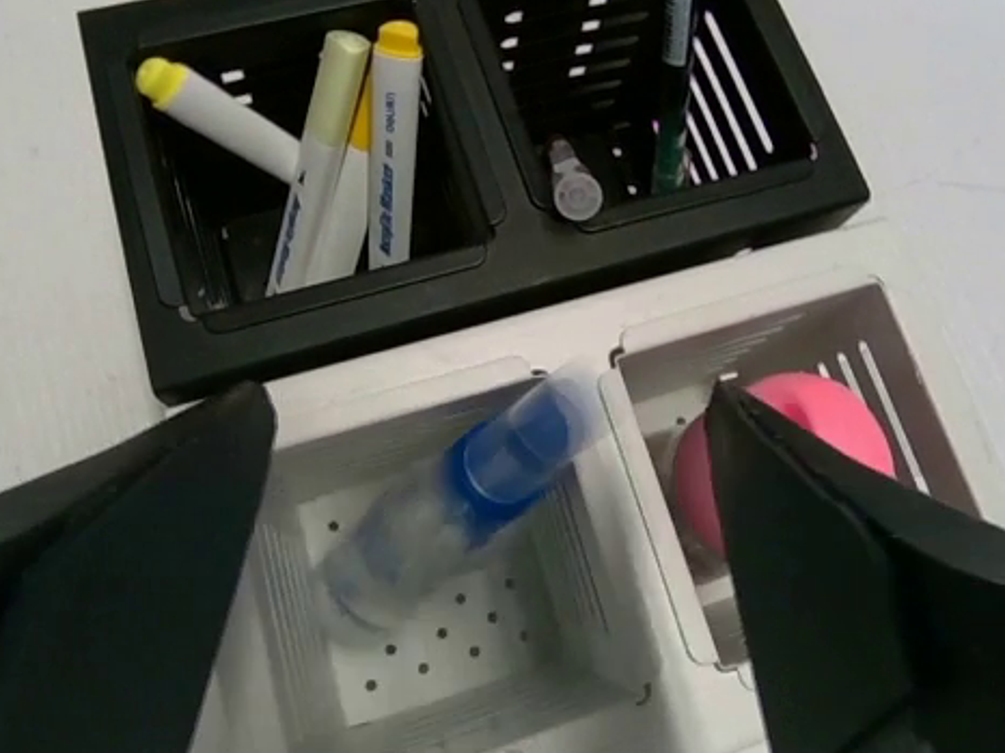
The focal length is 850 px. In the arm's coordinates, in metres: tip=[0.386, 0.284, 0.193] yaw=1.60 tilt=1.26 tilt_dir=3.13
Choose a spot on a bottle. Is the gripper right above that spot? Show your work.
Bottle: at (432, 525)
Spot straight below the gripper: (467, 459)
Error right in the image ≈ -0.006 m
Error up in the image ≈ -0.012 m
Image right, in the arm's axes = (cos(yaw), sin(yaw)) = (cos(1.60), sin(1.60)) = (-0.029, 1.000)
Image up, in the arm's axes = (-sin(yaw), cos(yaw)) = (-1.000, -0.029)
Move = error right × image right + error up × image up = -0.006 × (-0.029, 1.000) + (-0.012) × (-1.000, -0.029) = (0.012, -0.006) m
New position = tip + move = (0.386, 0.284) + (0.012, -0.006) = (0.398, 0.278) m
Length of the move = √(0.012² + (-0.006)²) = 0.013 m
Lined up (within 0.02 m)? 0.013 < 0.02, so yes
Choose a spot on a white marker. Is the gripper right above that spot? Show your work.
White marker: at (199, 104)
Spot straight below the gripper: (467, 459)
Error right in the image ≈ -0.074 m
Error up in the image ≈ 0.093 m
Image right, in the arm's axes = (cos(yaw), sin(yaw)) = (cos(1.60), sin(1.60)) = (-0.029, 1.000)
Image up, in the arm's axes = (-sin(yaw), cos(yaw)) = (-1.000, -0.029)
Move = error right × image right + error up × image up = -0.074 × (-0.029, 1.000) + 0.093 × (-1.000, -0.029) = (-0.091, -0.077) m
New position = tip + move = (0.386, 0.284) + (-0.091, -0.077) = (0.295, 0.207) m
Length of the move = √((-0.091)² + (-0.077)²) = 0.119 m
Lined up (within 0.02 m)? 0.119 ≥ 0.02, so no
